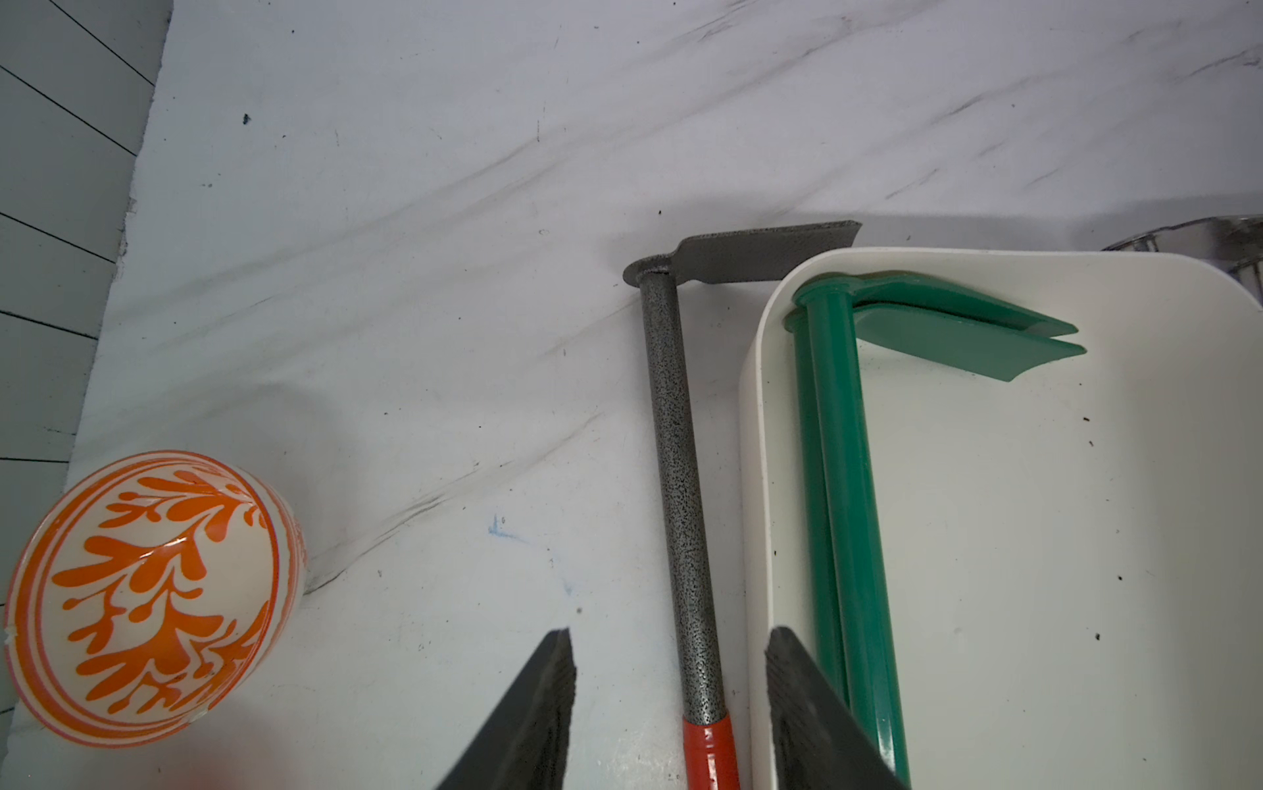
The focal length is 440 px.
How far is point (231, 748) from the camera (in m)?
0.230
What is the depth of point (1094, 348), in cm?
27.9
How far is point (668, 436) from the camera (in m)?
0.243
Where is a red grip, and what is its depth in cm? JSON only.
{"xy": [708, 742], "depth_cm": 22.1}
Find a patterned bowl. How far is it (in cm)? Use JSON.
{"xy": [155, 590], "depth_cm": 22.2}
